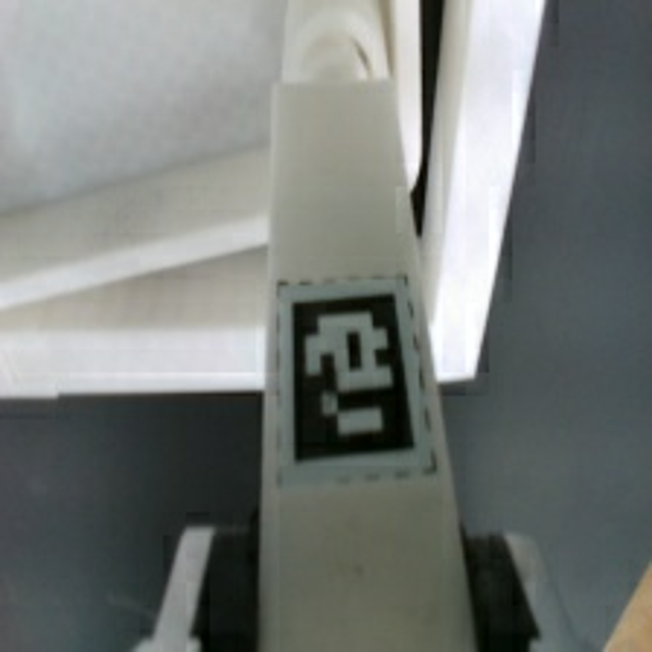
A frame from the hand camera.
Which one's further back, point (560, 551) or point (53, 30)?
=> point (560, 551)
Depth reading at point (502, 411)? No need to be exact.
=> 244 mm
How far does the camera sit from point (624, 339)? No need to be exact.
=> 224 mm
